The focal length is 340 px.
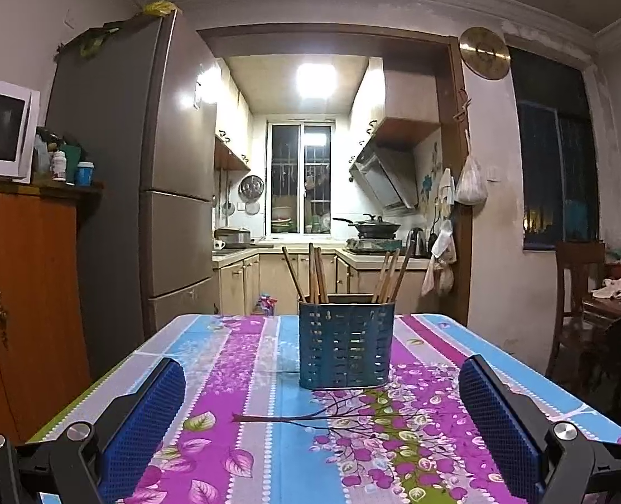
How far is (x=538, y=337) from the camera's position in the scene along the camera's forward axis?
1.73m

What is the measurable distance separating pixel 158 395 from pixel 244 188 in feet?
12.65

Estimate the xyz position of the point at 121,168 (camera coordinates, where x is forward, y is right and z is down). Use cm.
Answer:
(101.4, -63.7, -28.3)

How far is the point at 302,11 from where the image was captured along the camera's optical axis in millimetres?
1612

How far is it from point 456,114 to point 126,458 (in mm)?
2002

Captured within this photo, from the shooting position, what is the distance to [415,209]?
8.399 ft

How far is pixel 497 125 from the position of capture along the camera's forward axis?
5.408 ft

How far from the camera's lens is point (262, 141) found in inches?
150.65

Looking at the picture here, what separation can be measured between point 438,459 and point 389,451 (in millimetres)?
59

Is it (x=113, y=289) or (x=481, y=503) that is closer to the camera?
(x=481, y=503)

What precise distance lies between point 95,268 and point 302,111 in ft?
10.53

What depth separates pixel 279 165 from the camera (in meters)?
3.92

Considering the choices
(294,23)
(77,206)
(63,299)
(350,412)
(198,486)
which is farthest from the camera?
(294,23)

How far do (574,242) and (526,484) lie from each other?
223.0 cm

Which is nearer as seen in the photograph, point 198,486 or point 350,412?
point 198,486

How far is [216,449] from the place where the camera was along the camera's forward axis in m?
0.34

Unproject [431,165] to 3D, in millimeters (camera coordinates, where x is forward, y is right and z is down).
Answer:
(2220, 827, -601)

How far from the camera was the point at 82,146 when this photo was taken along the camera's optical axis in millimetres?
1031

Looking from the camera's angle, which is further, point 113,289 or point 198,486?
point 113,289

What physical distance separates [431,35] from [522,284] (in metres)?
1.53

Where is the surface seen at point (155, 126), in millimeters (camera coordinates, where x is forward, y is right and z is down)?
(996, -510, -414)

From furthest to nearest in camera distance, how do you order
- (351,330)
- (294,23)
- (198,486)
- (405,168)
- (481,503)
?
(405,168) > (294,23) > (351,330) > (198,486) > (481,503)

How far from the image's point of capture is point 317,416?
0.43 meters
